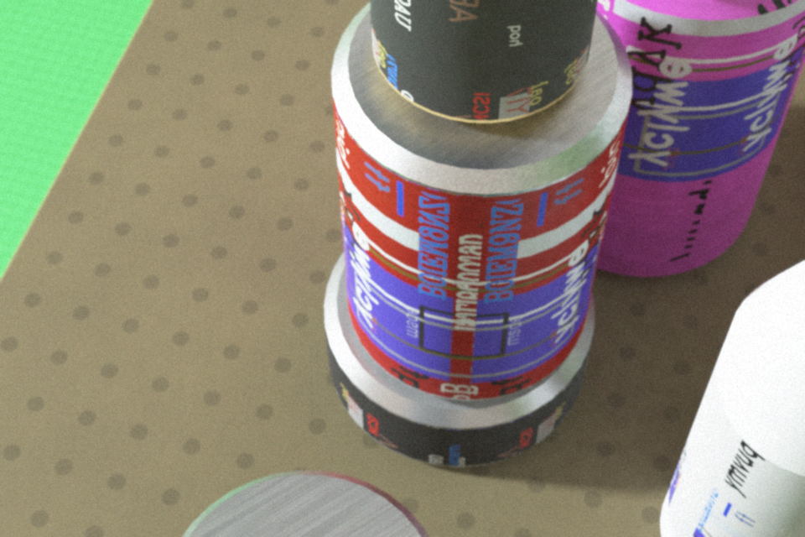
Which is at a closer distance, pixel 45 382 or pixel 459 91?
pixel 459 91

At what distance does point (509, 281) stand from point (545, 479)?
0.342 feet

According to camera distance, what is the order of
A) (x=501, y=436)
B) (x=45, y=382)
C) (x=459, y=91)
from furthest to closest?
(x=45, y=382) → (x=501, y=436) → (x=459, y=91)

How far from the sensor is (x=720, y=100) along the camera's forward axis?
0.388m

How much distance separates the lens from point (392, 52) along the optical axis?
1.024 ft

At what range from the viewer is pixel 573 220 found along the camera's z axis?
1.107 ft

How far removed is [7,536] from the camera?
41.9cm

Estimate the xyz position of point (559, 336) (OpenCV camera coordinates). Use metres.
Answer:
(0.045, 0.019, 0.388)

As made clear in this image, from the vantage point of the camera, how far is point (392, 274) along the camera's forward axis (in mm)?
357

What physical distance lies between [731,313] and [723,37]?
0.126m

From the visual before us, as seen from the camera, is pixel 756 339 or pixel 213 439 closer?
pixel 756 339

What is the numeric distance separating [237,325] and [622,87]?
18.2 cm

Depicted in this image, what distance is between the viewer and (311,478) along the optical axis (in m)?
0.302

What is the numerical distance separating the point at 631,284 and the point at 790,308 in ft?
0.526

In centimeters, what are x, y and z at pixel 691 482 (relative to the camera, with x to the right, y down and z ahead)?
(8.0, 5.9, 37.6)

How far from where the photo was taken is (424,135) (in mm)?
320

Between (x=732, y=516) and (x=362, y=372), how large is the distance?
117 mm

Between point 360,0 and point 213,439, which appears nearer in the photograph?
point 213,439

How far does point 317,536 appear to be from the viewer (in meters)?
0.294

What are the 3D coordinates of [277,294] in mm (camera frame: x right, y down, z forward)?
(-43, 9, 467)

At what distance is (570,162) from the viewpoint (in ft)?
1.043

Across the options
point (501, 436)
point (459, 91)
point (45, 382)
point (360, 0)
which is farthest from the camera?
point (360, 0)

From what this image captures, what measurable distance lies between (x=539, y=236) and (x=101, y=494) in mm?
177
